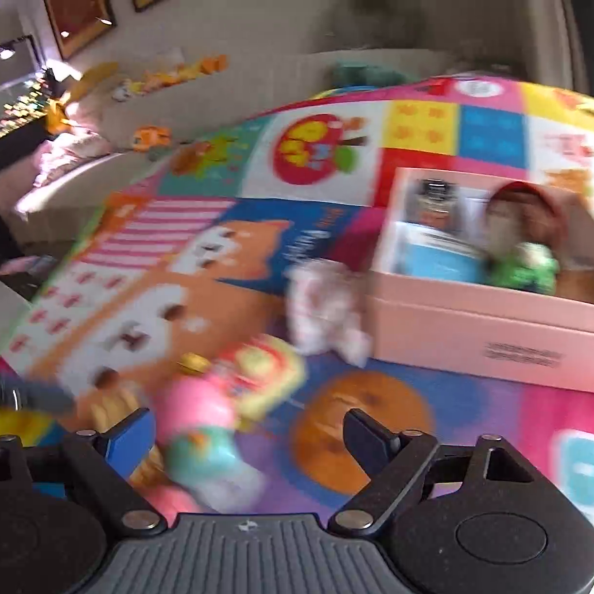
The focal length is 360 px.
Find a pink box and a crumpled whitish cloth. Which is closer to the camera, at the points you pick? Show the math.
Pink box: at (485, 334), depth ~ 18.0 cm
Crumpled whitish cloth: at (322, 307), depth ~ 24.3 cm
Compare the depths: 18.0 < 24.3
Closer: pink box
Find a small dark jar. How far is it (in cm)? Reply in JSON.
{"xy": [434, 204], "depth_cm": 29.8}
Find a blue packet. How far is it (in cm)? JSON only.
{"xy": [436, 253], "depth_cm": 23.0}
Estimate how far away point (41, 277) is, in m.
1.278
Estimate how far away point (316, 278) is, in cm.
25.3
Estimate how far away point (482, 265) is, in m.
0.213
